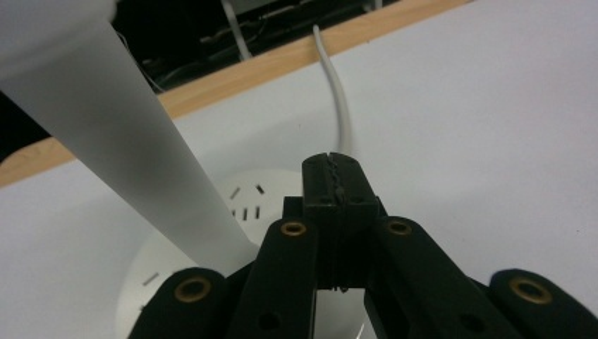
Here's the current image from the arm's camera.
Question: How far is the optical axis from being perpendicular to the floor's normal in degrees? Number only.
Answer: 47

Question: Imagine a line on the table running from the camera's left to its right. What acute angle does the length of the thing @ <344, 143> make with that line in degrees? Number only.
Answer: 86

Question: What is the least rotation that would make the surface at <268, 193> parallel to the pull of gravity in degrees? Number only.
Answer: 87

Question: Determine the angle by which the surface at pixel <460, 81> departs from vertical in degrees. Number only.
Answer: 90

